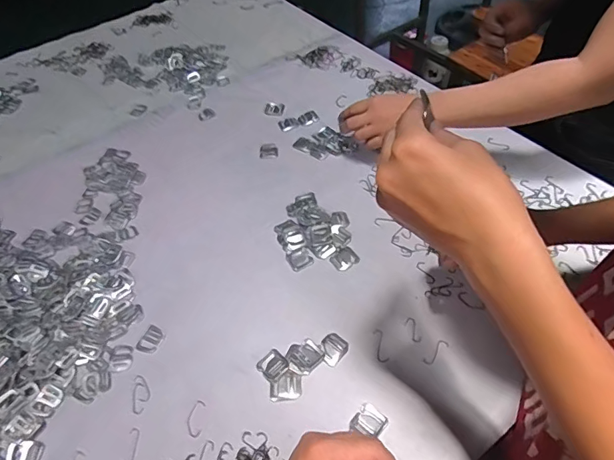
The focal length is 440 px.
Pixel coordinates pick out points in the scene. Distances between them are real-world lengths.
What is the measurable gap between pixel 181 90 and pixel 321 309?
579 mm

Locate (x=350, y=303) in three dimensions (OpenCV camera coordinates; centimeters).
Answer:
(5.5, 9.3, 55.6)

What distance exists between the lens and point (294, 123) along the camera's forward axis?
0.796 m

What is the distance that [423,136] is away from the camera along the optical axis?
251 mm

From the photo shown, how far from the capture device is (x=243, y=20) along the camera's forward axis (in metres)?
1.061

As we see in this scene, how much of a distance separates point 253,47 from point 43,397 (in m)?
0.780

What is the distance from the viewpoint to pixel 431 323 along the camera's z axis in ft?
1.743

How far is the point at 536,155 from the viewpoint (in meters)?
0.708

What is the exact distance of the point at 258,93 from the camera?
2.821 feet

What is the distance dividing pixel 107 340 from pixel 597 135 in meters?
0.765

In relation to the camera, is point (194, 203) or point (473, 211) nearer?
point (473, 211)

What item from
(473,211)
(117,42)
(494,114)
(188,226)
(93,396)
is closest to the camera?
(473,211)

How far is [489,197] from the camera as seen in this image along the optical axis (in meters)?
0.242

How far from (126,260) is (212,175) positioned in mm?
195

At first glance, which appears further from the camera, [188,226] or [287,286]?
[188,226]

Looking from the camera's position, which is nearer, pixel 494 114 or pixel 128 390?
pixel 128 390

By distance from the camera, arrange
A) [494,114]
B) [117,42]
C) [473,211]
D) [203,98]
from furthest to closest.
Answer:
[117,42] > [203,98] > [494,114] > [473,211]

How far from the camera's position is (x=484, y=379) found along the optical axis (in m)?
0.483

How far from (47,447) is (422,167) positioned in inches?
19.12

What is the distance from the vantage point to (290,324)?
0.542 meters

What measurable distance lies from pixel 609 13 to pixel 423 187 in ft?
1.442

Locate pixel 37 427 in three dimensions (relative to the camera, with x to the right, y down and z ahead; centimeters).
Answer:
(-29.3, 21.5, 48.1)

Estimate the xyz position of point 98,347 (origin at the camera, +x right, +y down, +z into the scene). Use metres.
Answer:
(-0.253, 0.144, 0.538)
